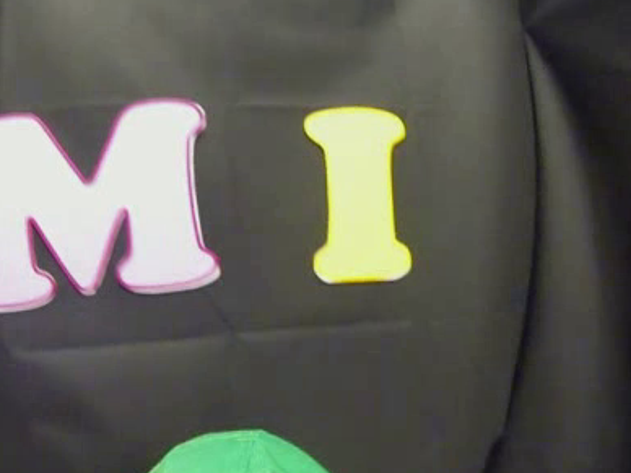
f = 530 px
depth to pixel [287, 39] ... 781 mm
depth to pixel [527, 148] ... 893 mm
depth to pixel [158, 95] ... 722 mm
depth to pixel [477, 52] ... 870 mm
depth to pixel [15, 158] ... 654 mm
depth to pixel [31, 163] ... 663 mm
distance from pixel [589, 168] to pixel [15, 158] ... 889 mm
